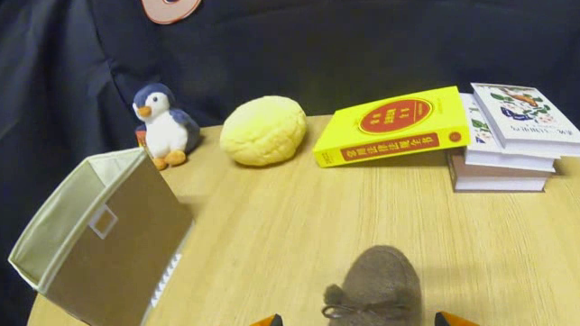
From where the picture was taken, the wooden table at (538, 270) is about 0.232m away.
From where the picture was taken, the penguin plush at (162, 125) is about 0.652m away.
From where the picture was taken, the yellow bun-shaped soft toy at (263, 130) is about 0.522m away.
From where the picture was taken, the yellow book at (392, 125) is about 0.464m away.
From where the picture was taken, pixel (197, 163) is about 0.662m away.
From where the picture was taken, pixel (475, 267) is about 0.270m away.
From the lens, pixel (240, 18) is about 0.688m away.
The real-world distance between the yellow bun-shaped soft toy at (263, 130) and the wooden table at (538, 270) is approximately 0.487m.
